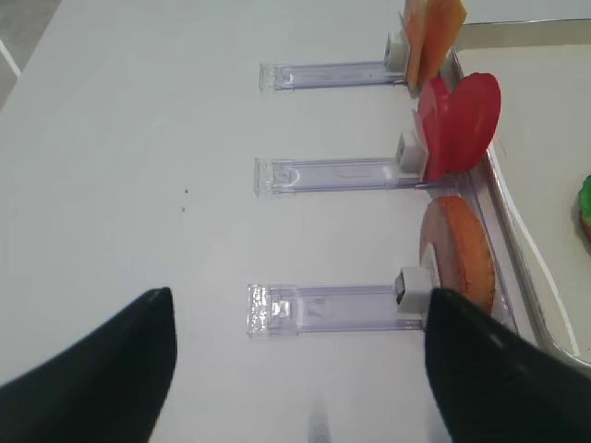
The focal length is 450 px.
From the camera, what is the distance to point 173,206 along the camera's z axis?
0.40 metres

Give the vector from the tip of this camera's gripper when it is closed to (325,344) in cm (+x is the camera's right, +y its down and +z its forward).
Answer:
(1.9, 7.2, 19.6)

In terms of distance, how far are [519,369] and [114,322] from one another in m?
0.08

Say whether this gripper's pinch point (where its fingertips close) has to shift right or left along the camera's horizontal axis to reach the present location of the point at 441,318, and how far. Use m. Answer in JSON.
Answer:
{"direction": "right", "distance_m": 0.033}

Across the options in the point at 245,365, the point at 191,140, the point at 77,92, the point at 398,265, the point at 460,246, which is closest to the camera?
the point at 460,246

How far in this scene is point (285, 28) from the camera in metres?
0.54

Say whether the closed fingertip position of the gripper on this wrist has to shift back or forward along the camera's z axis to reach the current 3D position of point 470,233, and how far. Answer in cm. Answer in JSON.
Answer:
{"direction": "forward", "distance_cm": 12.7}

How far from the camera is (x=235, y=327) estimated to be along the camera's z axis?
32.9 cm

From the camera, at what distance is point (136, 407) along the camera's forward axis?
9.5 cm

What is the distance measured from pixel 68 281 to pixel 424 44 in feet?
1.20

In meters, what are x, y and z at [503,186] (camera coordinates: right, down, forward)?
(0.175, -0.013, 0.384)

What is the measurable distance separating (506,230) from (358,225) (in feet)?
0.38

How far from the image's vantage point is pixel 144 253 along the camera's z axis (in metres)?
0.37

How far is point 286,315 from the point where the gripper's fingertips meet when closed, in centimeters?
21.8

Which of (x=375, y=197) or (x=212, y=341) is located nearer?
(x=212, y=341)

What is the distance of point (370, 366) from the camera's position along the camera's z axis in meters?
0.31

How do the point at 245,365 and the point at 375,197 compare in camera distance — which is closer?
the point at 245,365

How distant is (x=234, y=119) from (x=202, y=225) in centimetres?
12.8

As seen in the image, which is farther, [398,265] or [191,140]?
[191,140]

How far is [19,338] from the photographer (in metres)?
0.33

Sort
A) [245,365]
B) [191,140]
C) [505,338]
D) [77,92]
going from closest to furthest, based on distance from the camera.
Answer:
[505,338]
[245,365]
[191,140]
[77,92]

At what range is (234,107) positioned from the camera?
46.7cm

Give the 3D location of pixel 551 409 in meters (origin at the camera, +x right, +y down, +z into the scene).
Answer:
(0.037, 0.030, 0.066)

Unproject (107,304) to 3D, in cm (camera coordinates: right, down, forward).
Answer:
(-14.3, 7.8, 34.5)

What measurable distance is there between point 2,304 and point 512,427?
1.254 feet

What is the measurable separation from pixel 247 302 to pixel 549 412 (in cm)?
28.7

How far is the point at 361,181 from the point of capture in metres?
0.40
